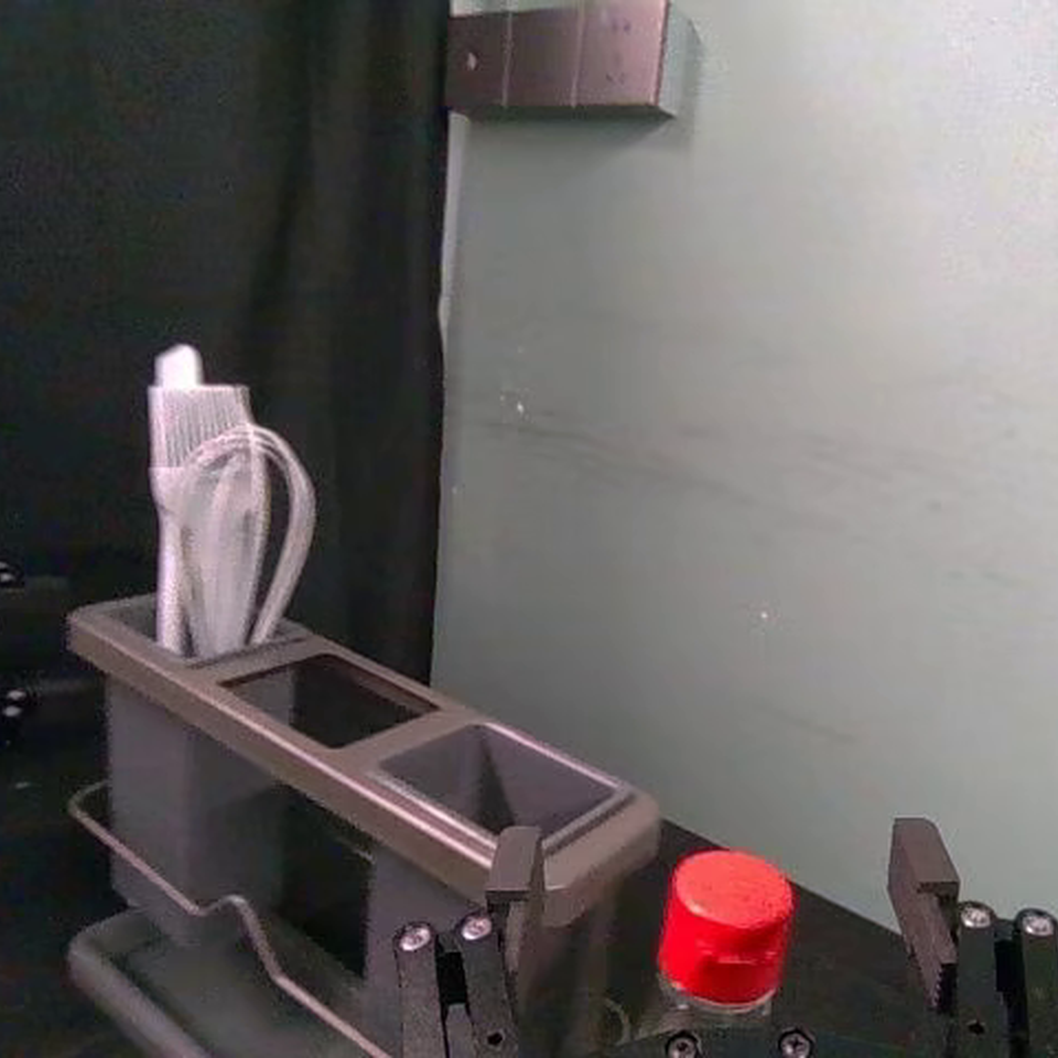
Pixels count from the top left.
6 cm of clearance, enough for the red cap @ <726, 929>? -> Yes.
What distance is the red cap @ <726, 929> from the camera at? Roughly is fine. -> Roughly 20 cm.
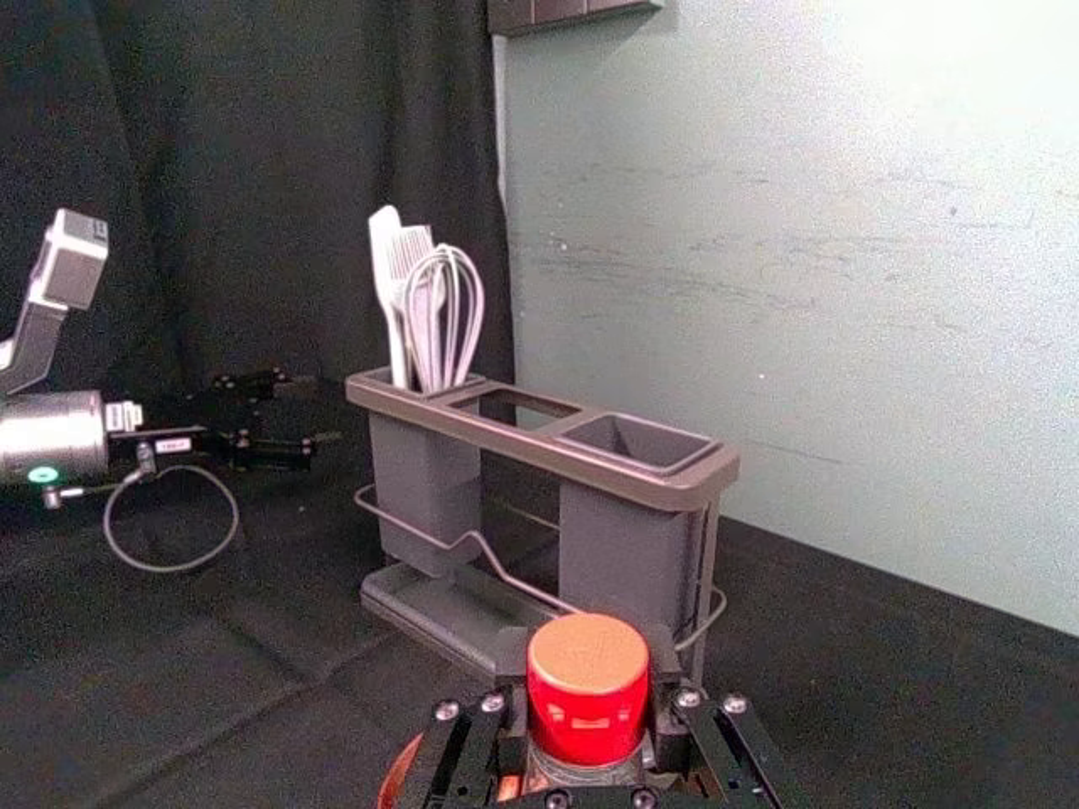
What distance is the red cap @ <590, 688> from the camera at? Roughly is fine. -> Roughly 13 cm.
